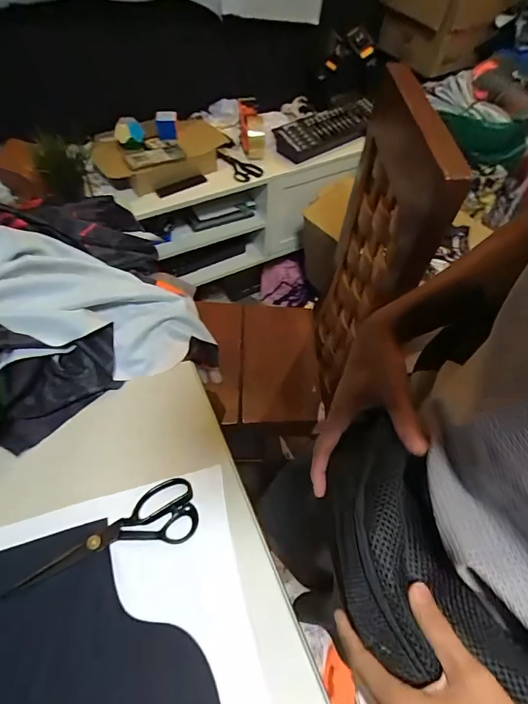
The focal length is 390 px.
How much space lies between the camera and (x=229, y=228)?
51.72 inches

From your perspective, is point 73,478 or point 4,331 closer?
point 4,331

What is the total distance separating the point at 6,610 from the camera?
462mm

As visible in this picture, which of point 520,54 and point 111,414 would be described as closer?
point 111,414

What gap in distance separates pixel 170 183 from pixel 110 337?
68.2 centimetres

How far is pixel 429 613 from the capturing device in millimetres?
270

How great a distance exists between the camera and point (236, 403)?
94.5cm

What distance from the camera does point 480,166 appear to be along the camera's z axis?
3.587 ft

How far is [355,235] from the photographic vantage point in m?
0.79

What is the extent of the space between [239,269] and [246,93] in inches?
21.48

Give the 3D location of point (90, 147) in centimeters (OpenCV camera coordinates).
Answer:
(-48.0, -56.7, 109.1)

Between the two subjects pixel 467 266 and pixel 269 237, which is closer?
pixel 467 266

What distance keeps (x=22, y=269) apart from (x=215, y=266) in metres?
0.91

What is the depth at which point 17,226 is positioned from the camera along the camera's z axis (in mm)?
635

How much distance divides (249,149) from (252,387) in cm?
77.3

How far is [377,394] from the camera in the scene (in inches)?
13.74

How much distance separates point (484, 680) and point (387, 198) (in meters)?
0.63

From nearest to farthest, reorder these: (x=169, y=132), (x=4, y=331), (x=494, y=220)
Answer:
(x=4, y=331) < (x=169, y=132) < (x=494, y=220)

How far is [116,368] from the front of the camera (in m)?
0.64

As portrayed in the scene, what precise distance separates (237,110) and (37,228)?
0.84m

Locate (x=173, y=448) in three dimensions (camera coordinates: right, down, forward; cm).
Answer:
(-15.4, 16.5, 67.1)

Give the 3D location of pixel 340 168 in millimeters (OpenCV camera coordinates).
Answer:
(264, -633, 1360)

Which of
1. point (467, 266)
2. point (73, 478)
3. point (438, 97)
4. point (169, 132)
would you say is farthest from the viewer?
point (169, 132)
